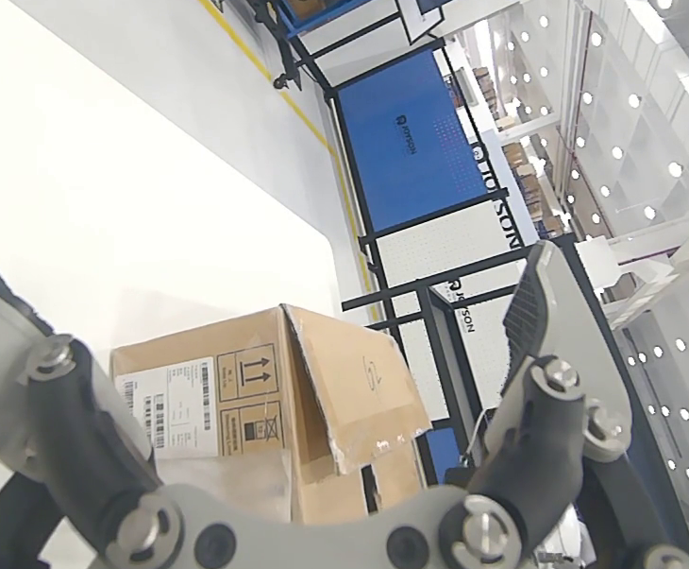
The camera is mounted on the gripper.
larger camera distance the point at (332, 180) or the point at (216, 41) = point at (332, 180)
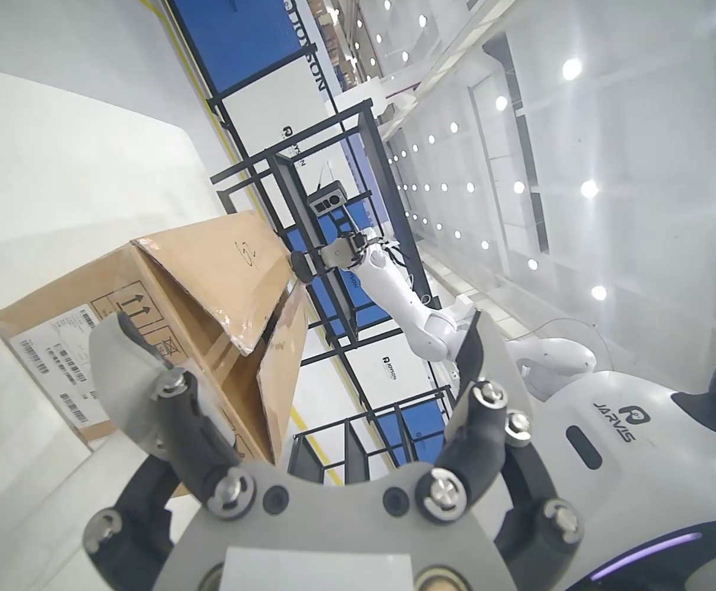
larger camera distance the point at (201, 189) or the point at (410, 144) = point at (410, 144)
